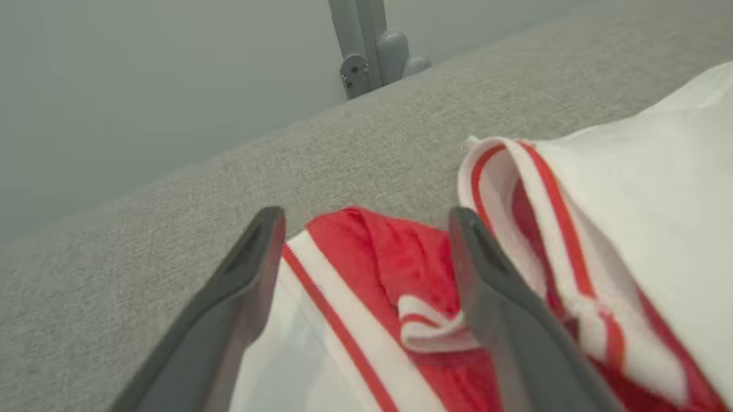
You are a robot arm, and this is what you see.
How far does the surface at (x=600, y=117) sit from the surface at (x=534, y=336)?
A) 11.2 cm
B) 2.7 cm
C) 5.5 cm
A) 11.2 cm
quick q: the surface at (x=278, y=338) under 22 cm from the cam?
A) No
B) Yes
B) Yes
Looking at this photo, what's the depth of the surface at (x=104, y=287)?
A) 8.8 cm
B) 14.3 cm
B) 14.3 cm
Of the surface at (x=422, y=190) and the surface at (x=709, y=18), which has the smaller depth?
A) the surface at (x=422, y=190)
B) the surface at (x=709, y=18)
A) the surface at (x=422, y=190)
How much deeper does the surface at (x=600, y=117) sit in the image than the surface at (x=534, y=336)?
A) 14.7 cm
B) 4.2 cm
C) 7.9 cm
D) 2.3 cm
C) 7.9 cm
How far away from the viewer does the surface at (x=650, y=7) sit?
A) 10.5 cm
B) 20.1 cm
B) 20.1 cm
